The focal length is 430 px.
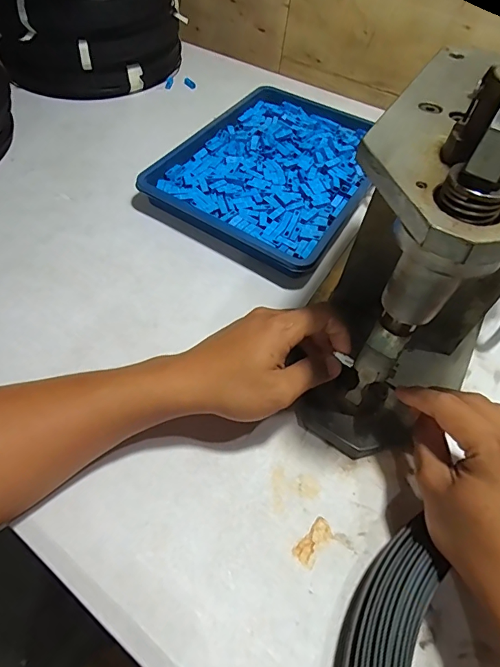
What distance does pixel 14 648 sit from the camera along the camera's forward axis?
0.851 metres

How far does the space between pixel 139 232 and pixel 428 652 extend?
44.1 centimetres

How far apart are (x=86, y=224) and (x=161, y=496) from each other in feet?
1.053

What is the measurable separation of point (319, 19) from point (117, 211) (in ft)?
1.847

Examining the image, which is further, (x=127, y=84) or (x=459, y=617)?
(x=127, y=84)

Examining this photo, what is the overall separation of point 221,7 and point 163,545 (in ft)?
3.118

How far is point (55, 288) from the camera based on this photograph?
424 mm

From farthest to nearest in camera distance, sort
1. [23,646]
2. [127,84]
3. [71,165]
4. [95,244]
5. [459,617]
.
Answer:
[23,646] > [127,84] > [71,165] > [95,244] > [459,617]

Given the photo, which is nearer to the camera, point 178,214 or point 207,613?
point 207,613

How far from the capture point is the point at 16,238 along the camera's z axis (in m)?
0.453

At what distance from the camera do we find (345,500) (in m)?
0.355

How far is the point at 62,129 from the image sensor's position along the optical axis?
58.0 centimetres

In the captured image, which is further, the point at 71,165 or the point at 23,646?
the point at 23,646

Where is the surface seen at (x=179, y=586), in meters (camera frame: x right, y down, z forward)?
(-0.049, 0.165, 0.308)

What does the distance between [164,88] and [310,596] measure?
707 mm

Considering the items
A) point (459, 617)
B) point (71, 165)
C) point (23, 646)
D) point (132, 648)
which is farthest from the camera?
point (23, 646)

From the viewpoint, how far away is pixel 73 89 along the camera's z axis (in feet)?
1.960

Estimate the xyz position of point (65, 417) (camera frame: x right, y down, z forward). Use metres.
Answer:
(-0.128, 0.056, 0.296)

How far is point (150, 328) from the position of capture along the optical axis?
418mm

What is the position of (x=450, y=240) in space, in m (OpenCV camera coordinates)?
(0.096, -0.047, 0.211)

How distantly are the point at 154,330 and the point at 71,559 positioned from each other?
0.635 feet

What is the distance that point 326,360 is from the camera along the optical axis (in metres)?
0.354

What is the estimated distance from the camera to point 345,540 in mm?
339
